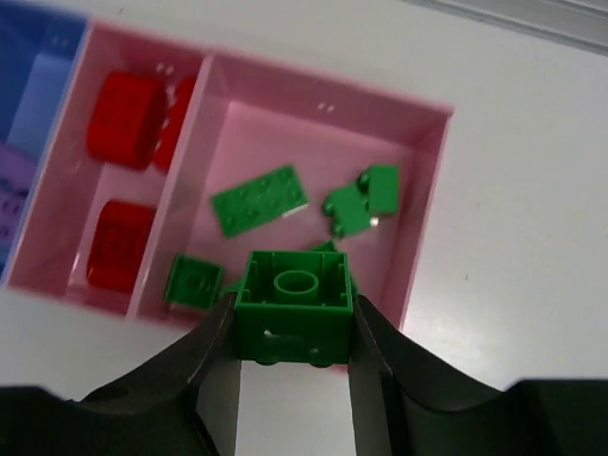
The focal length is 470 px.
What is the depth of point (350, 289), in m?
0.14
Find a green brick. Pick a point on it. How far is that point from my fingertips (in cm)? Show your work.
Where the fingertips would meet: at (294, 303), depth ≈ 14.9 cm
Green brick: at (251, 205), depth ≈ 32.4 cm
Forward = object depth − fingertip depth = 32.4 − 14.9 = 17.5 cm
Right of the fingertips ≈ -3.3 cm
Down from the fingertips ≈ -4.2 cm
Straight-line distance = √(forward² + right² + down²) = √(17.5² + (-3.3)² + (-4.2)²) = 18.3 cm
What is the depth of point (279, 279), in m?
0.14
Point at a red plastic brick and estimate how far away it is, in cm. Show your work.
Position in the image: (124, 223)
Edges: (106, 288), (130, 203)
Size in pixels = √((130 − 106)² + (288 − 203)²) = 88 px
Real size ≈ 5.8 cm
Distance = focal length × real size ÷ size in pixels = 470 × 5.8 ÷ 88 = 31.0 cm
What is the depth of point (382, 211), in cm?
30.6
